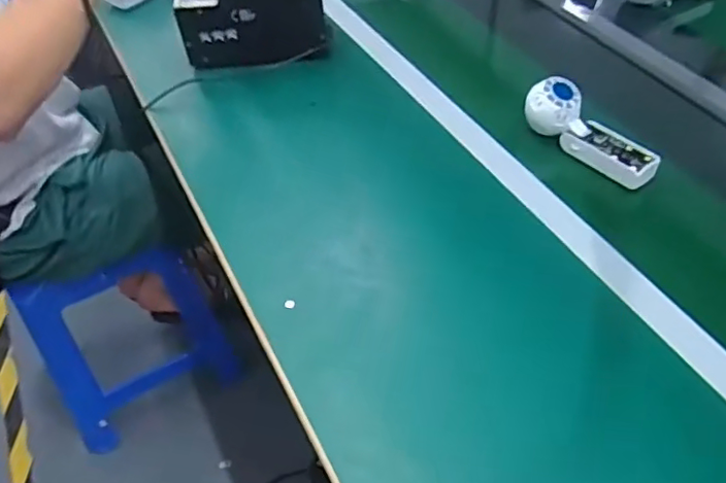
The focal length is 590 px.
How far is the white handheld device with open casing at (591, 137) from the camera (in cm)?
67.7
